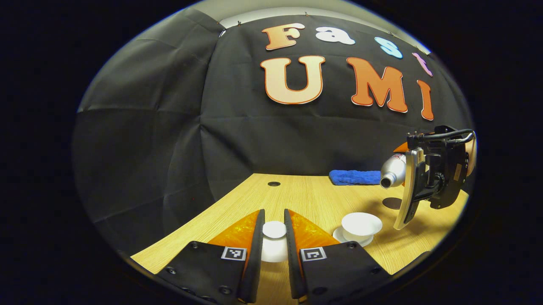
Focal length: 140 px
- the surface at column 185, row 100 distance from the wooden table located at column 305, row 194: 0.691m
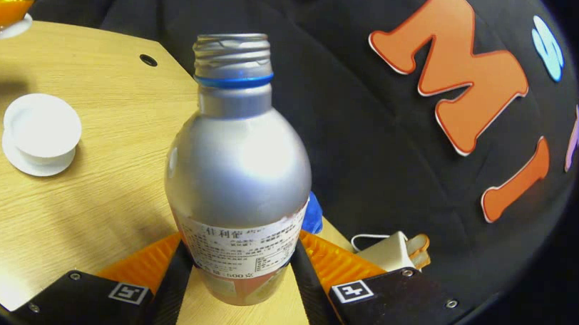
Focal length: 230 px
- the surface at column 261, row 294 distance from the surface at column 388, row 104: 0.412m
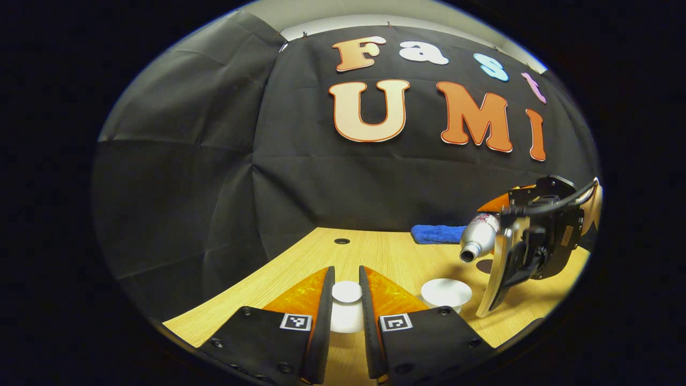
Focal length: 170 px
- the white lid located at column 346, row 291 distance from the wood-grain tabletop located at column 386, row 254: 0.420m
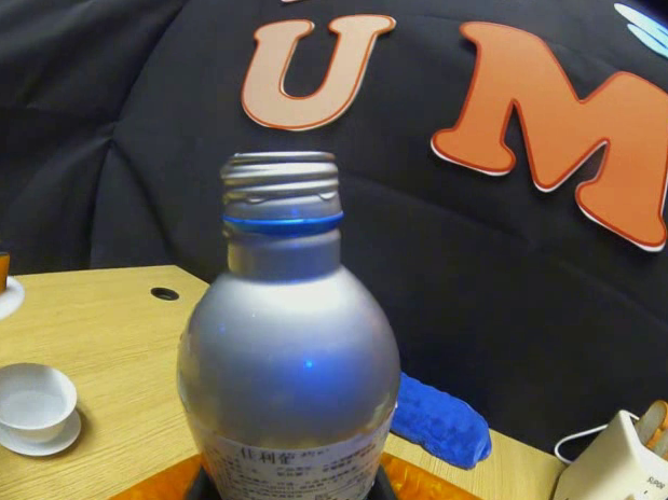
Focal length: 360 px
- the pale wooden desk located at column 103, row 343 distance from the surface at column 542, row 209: 0.564m
